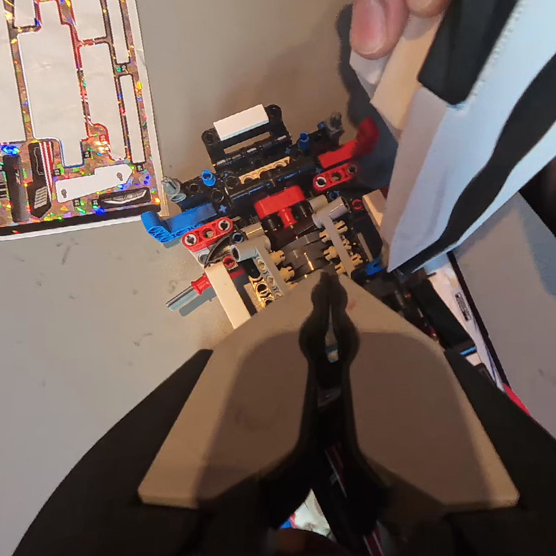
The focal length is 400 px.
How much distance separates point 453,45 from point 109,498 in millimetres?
110

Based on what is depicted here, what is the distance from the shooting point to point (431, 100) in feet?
0.317

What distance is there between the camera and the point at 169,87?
0.750ft

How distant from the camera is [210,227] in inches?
7.41

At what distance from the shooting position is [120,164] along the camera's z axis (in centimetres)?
22.3

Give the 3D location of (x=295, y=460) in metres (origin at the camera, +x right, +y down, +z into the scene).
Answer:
(0.004, 0.033, 0.068)

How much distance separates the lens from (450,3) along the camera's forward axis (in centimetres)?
8.7

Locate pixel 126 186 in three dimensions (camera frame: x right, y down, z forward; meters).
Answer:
(-0.073, -0.044, 0.221)

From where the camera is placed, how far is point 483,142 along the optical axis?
0.335 feet

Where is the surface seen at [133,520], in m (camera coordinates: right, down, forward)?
(-0.021, 0.038, 0.062)

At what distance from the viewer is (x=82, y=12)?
9.32 inches

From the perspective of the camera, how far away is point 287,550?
0.155 meters

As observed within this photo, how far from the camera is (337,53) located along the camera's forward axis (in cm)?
22.8
